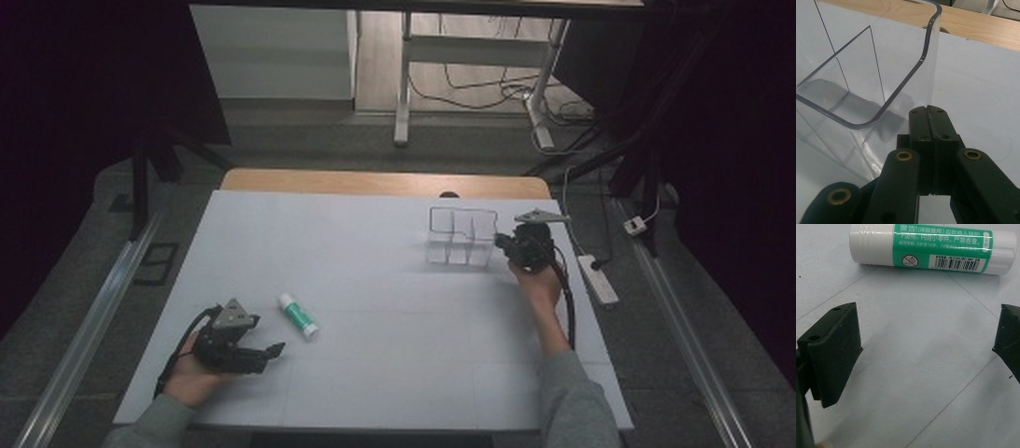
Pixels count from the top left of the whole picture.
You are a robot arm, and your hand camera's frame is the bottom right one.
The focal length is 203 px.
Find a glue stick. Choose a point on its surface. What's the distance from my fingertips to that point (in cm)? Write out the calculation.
Where the fingertips would meet: at (923, 327), depth ≈ 10.8 cm
Glue stick: at (932, 247), depth ≈ 11.6 cm
Forward = object depth - fingertip depth = 11.6 - 10.8 = 0.8 cm
Right of the fingertips ≈ 0.6 cm
Down from the fingertips ≈ -4.6 cm
Total distance = sqrt(forward^2 + right^2 + down^2) = sqrt(0.8^2 + 0.6^2 + (-4.6)^2) = 4.7 cm
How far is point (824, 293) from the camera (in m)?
0.129
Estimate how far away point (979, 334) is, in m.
0.120
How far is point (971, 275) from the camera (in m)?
0.135
